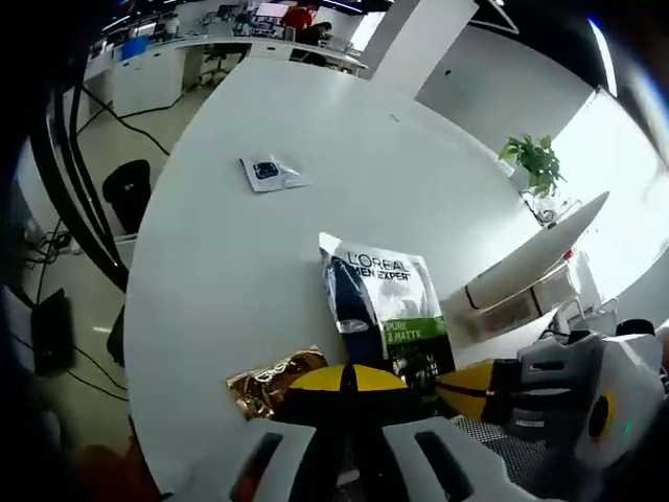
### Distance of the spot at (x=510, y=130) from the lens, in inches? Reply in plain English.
From where the picture was taken, the spot at (x=510, y=130) is about 65.4 inches away.

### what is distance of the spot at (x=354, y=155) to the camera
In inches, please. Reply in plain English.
The spot at (x=354, y=155) sits 11.0 inches from the camera.

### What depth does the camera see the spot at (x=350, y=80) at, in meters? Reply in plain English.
From where the picture was taken, the spot at (x=350, y=80) is about 0.640 meters away.

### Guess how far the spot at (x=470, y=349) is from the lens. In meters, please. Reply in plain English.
The spot at (x=470, y=349) appears at a camera distance of 0.185 meters.

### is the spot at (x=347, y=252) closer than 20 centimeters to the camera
yes

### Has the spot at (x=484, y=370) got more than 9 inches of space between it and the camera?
no

